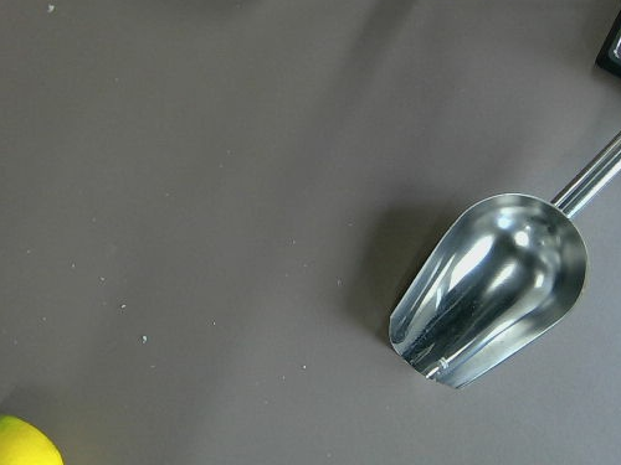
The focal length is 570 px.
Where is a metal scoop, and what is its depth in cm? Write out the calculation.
Location: (502, 278)
Edge pixels: (483, 200), (583, 283)
Size in the image = √((583 − 483)² + (283 − 200)²) = 130 px
Actual size ≈ 8.6 cm
Depth = focal length × actual size ÷ size in the image = 570 × 8.6 ÷ 130 = 37.7 cm
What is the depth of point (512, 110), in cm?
44.9
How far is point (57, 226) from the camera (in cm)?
40.8
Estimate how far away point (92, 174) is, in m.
0.416
